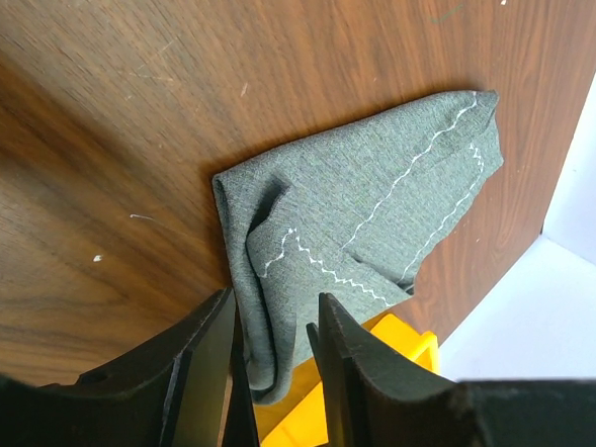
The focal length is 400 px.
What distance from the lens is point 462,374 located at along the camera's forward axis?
845mm

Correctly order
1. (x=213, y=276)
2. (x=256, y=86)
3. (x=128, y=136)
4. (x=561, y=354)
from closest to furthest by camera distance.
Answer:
(x=128, y=136), (x=256, y=86), (x=213, y=276), (x=561, y=354)

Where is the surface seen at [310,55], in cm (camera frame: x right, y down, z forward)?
(0.6, -8.4, 19.7)

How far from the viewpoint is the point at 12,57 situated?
123 mm

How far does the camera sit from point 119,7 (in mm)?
135

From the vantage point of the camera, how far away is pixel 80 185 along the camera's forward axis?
158 millimetres

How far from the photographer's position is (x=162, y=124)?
0.167 meters

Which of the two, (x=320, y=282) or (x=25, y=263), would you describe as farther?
(x=320, y=282)

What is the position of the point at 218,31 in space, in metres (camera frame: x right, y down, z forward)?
(-0.033, -0.078, 0.161)

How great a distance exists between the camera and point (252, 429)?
0.206 m

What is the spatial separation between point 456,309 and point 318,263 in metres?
0.556

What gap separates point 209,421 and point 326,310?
0.147ft

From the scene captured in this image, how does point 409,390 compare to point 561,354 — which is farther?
point 561,354

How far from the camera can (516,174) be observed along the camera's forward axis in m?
0.520

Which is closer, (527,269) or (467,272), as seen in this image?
(467,272)

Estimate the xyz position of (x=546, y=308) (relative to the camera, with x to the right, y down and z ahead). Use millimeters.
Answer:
(545, 187, 852)

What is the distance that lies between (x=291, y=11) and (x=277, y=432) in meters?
0.431

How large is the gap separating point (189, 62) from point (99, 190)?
6.5 centimetres

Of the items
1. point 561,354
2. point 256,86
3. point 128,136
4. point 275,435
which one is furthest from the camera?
point 561,354

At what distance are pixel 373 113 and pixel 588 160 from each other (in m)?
0.571

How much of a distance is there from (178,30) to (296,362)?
254 mm

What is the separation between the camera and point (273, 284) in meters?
0.232

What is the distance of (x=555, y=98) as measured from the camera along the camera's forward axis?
0.459 m
